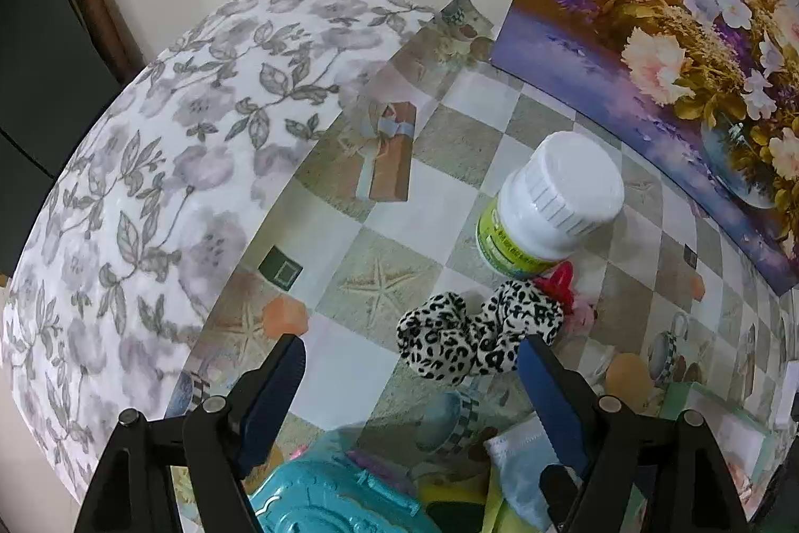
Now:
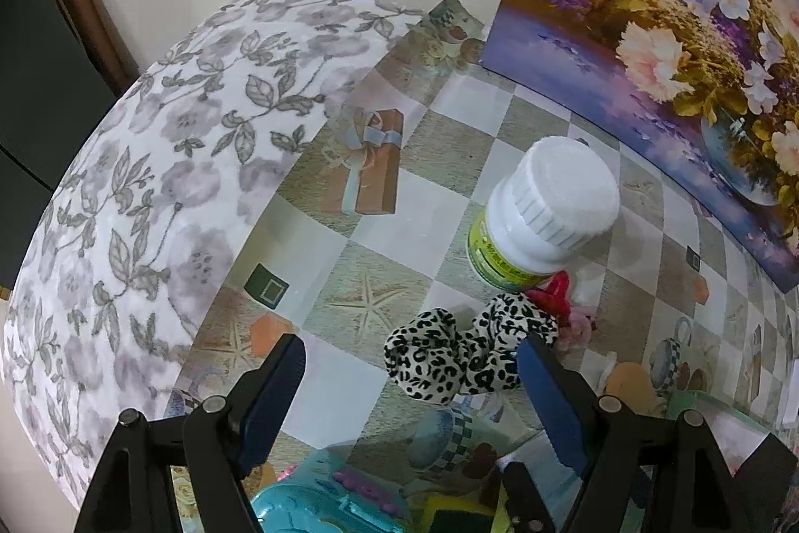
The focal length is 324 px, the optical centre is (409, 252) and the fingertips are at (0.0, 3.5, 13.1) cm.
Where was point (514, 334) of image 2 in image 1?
[522, 318]
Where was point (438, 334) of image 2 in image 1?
[451, 316]
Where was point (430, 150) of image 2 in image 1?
[441, 142]
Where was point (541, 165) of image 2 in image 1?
[553, 157]
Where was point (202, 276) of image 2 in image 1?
[214, 258]
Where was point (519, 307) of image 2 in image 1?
[527, 293]
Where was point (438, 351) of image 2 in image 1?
[450, 332]
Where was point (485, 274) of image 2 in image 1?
[494, 261]
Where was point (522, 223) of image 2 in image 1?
[534, 211]
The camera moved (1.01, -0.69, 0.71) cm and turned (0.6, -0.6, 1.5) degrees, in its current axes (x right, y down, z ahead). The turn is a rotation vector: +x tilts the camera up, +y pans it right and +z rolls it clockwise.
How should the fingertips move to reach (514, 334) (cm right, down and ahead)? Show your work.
Match in image 1: (522, 318)
Lens distortion: too large to triangulate
Estimated depth ≈ 16.5 cm
Right of the camera ≈ 5.7 cm
Down from the camera ≈ 4.4 cm
From the fingertips = (right, down, depth) - fingertips = (5.7, 4.4, 16.5) - (0.0, 3.5, 13.1) = (5.7, 0.9, 3.4) cm
Between the fingers? no
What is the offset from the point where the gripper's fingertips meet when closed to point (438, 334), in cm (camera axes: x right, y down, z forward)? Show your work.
Match in image 1: (451, 316)
Lens distortion: small
Without the rotation = (451, 316) rotated by (-0.6, 0.6, -1.5) degrees = (456, 318)
Parallax in x = 456 - 438 = 18 px
Pixels from centre = 456 - 409 = 47 px
Depth = (focal length × move right - pixels from centre × move ahead) / parallax = (324 × 1.01 - 47 × 0.71) / 18 = (327.24 - 33.37) / 18 = 293.87 / 18 = 16.3 cm
Right of the camera = (x - centre x) × depth / focal length = (438 - 409) × 16.3 / 324 = 1.5 cm
Down from the camera = (y - centre y) × depth / focal length = (334 - 252) × 16.3 / 324 = 4.1 cm
From the fingertips = (right, down, depth) - fingertips = (1.5, 4.1, 16.3) - (0.0, 3.5, 13.1) = (1.5, 0.6, 3.2) cm
Between the fingers? no
